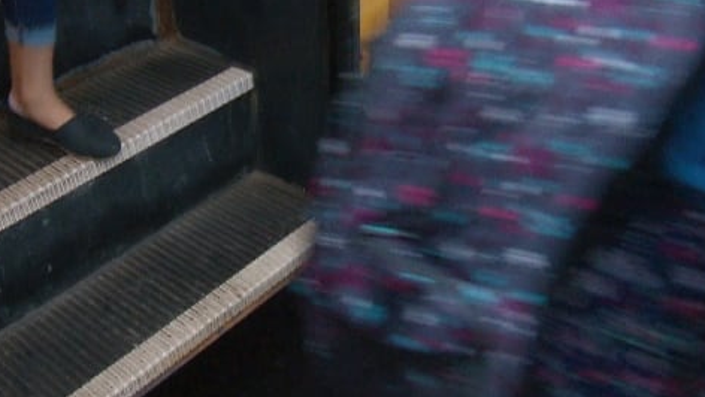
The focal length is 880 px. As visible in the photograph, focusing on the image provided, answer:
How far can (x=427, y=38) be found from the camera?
63cm

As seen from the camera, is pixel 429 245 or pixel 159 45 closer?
pixel 429 245

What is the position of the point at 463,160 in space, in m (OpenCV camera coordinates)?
(0.07, -0.03, 0.58)

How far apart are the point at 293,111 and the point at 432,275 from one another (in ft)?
4.83

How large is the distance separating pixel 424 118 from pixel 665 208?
17 cm

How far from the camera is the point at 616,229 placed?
0.62 metres

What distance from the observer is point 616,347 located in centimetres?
68

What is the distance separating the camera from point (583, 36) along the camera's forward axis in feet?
1.88

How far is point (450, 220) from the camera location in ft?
1.94

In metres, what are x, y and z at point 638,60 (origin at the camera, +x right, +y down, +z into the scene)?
(0.17, -0.08, 0.54)

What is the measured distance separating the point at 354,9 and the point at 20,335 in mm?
968

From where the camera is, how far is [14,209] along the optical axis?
5.40ft

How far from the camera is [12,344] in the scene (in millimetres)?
1715

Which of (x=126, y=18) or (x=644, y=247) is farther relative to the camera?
(x=126, y=18)

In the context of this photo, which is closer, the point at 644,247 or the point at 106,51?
the point at 644,247

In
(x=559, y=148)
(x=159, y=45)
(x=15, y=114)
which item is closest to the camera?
(x=559, y=148)

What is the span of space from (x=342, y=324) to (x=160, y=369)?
1.12 meters

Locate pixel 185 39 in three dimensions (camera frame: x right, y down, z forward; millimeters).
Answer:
(-422, -403, 2189)

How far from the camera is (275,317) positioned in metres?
2.16

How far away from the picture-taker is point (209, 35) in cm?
212

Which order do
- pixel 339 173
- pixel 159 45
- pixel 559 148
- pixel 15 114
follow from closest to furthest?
pixel 559 148 < pixel 339 173 < pixel 15 114 < pixel 159 45

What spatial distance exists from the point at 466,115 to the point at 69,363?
4.28 feet

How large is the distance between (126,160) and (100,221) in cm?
14
